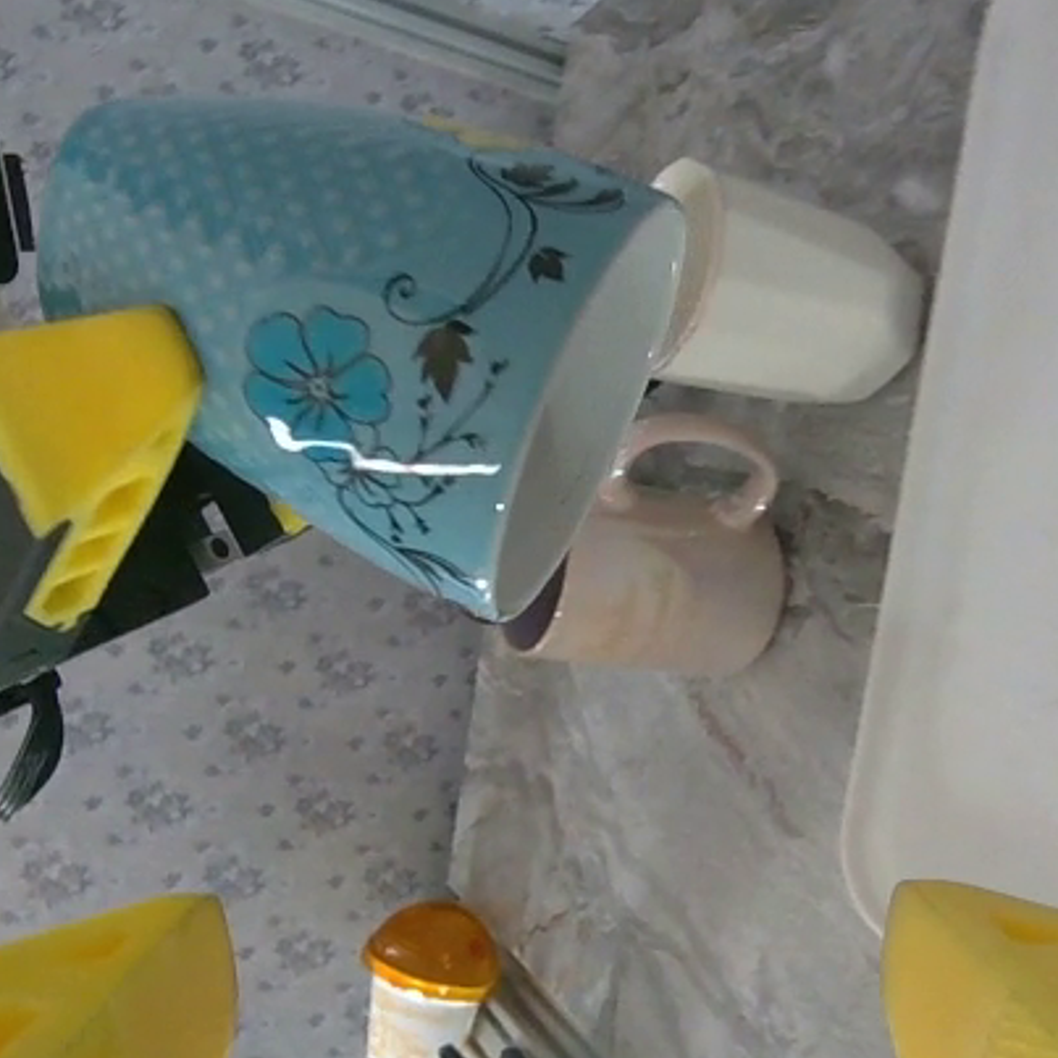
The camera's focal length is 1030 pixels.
<question>Is the light blue mug located at (x=423, y=316)'s width under 1 in?</question>
<answer>no</answer>
<question>Give me the longest visible dimension of the light blue mug located at (x=423, y=316). Use inches. Leave out the unit.</question>
<answer>4.7</answer>
<question>From the camera, how far is the light blue mug located at (x=423, y=316)? Use inches. Leave out the unit.</question>
<answer>6.0</answer>
<question>For this image, determine the depth of the pink handle located at (x=739, y=507). Use inches. Leave out the unit.</question>
<answer>18.6</answer>
